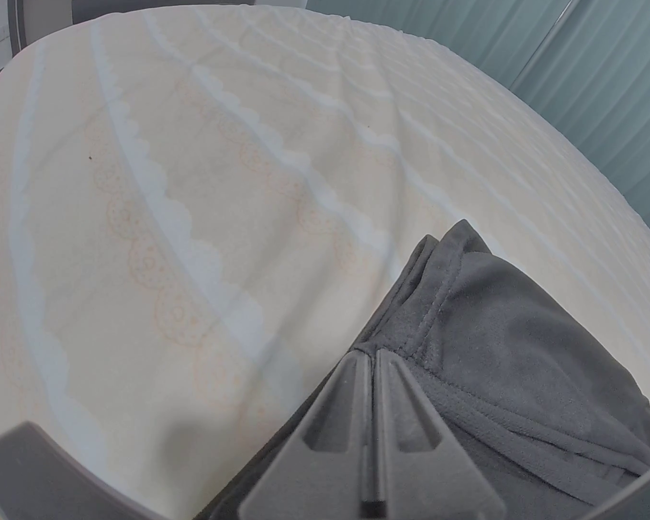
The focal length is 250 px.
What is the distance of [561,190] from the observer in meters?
0.266

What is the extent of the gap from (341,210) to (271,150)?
61 mm

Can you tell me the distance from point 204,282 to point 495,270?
0.148m

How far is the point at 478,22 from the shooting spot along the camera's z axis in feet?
2.600

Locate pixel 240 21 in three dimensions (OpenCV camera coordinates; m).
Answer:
(-0.150, -0.355, 0.276)

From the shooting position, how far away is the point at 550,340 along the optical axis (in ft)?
0.371

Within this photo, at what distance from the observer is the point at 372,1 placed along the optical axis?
108.4 centimetres

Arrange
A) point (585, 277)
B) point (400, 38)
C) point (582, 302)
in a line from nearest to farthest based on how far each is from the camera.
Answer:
1. point (582, 302)
2. point (585, 277)
3. point (400, 38)

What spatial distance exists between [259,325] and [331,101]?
19.5 cm

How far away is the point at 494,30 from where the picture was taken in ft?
2.518

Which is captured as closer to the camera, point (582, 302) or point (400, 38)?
point (582, 302)

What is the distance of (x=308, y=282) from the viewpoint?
0.369 ft

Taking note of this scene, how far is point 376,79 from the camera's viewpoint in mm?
255

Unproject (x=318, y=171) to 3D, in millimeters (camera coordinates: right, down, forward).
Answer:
(-5, -54, 148)

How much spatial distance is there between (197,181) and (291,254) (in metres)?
0.066

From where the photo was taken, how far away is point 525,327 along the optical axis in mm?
114

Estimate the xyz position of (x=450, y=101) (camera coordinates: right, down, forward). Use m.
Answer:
(0.190, -0.247, 0.306)

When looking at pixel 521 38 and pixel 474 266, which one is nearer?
pixel 474 266

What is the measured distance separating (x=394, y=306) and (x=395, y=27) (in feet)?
6.020

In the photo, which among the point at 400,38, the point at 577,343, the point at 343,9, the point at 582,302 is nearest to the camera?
the point at 577,343

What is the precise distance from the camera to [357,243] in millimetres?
129

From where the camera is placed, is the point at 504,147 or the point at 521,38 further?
the point at 521,38

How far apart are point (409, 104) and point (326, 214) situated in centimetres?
21.5
